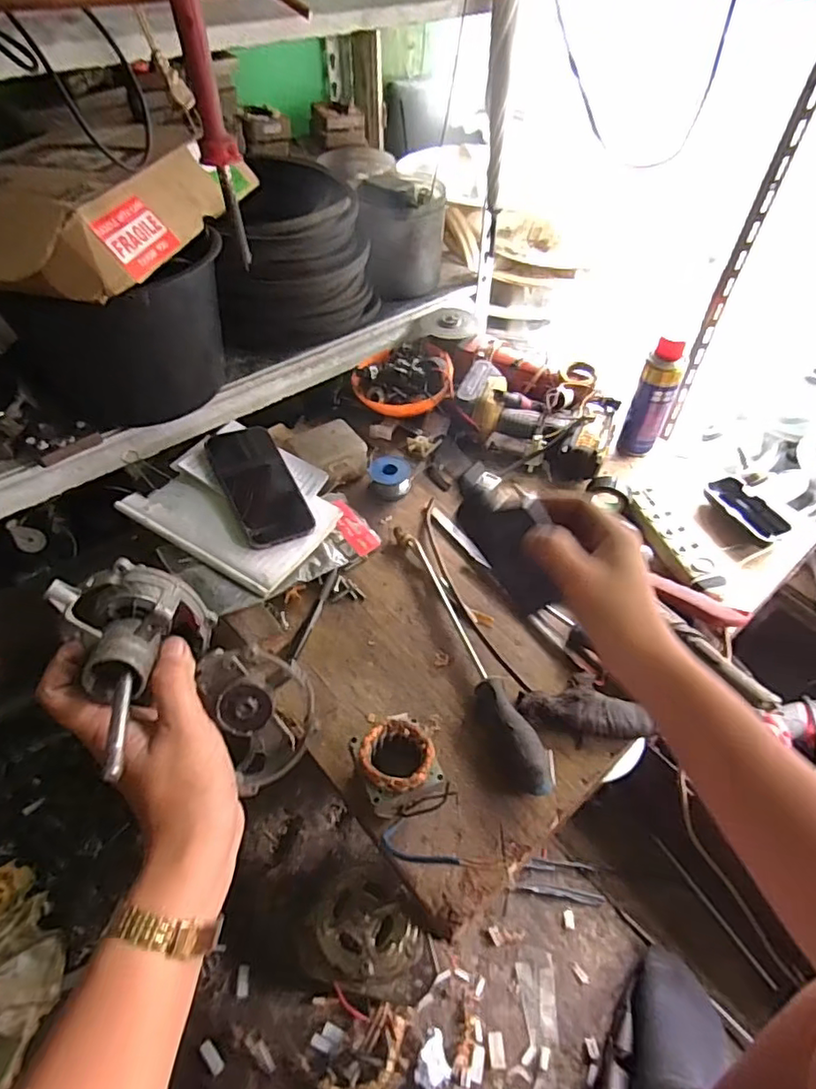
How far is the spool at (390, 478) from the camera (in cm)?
76.0
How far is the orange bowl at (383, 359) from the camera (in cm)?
85.2
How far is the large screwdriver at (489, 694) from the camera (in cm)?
59.8
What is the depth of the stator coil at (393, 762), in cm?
50.5
